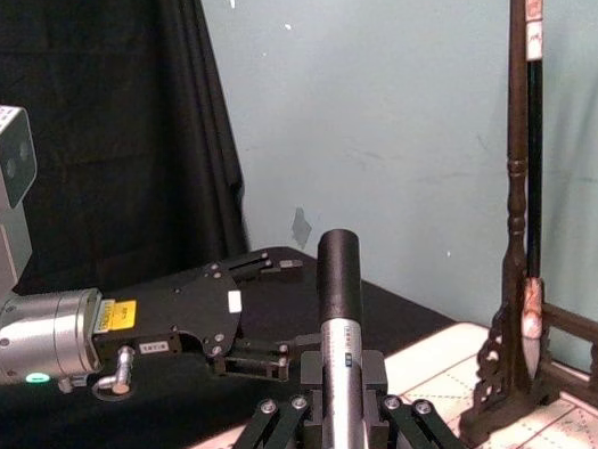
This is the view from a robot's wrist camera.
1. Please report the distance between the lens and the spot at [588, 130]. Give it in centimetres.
34.8 cm
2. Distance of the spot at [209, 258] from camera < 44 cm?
No
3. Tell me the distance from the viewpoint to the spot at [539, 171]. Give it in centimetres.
27.0 cm
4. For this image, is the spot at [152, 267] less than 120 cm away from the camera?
Yes
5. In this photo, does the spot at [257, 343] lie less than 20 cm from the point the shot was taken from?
No
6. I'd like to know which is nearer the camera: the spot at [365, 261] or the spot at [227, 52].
The spot at [365, 261]
